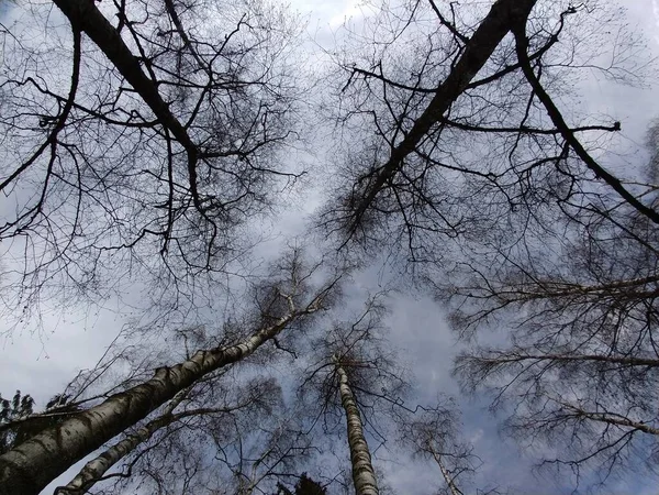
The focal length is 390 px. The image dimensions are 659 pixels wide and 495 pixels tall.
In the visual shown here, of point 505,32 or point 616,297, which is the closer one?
point 505,32

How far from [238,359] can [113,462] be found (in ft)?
7.18

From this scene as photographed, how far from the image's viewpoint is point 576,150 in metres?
3.54

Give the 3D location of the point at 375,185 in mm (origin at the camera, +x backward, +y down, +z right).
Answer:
(-5227, -832, 611)

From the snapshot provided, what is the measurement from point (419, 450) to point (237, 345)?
302 inches

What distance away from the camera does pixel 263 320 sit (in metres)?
8.58

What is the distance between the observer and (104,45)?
10.8 feet

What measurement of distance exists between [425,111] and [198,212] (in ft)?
10.6

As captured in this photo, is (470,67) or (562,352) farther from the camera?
(562,352)

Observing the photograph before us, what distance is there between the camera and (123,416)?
2732 mm

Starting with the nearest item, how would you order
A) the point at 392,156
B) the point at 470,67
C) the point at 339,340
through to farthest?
the point at 470,67, the point at 392,156, the point at 339,340

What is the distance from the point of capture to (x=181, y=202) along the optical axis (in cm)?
506

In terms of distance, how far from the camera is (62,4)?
2982mm

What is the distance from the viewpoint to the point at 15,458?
1956mm

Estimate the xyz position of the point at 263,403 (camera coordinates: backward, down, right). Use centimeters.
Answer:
(-914, 364, -156)

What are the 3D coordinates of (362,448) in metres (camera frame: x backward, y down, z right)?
(-5.61, 2.88, 0.48)

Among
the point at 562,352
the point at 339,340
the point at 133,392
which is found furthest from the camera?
the point at 339,340

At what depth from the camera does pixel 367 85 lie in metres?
4.61

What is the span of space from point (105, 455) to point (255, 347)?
2.30 metres

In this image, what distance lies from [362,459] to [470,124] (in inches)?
178

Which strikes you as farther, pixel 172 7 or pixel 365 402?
pixel 365 402

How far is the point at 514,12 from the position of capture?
319 cm

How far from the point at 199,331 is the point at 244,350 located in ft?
12.6
